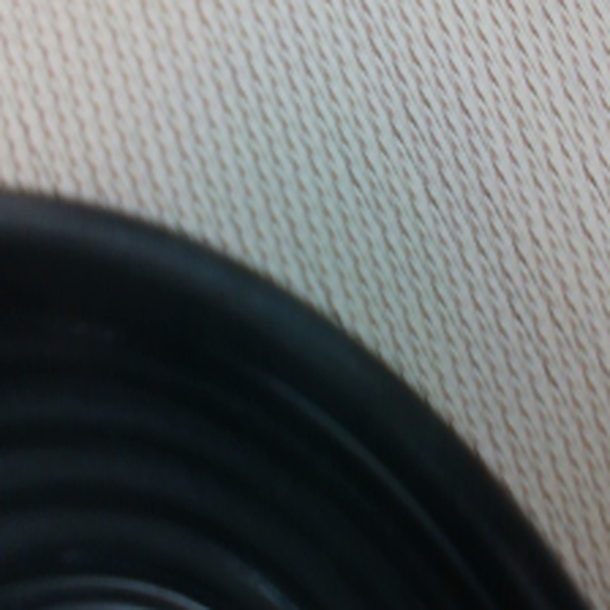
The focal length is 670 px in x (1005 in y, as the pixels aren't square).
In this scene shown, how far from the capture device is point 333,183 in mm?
101

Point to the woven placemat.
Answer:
(409, 178)

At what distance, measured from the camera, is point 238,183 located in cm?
10.0

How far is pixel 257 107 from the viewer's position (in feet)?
0.331
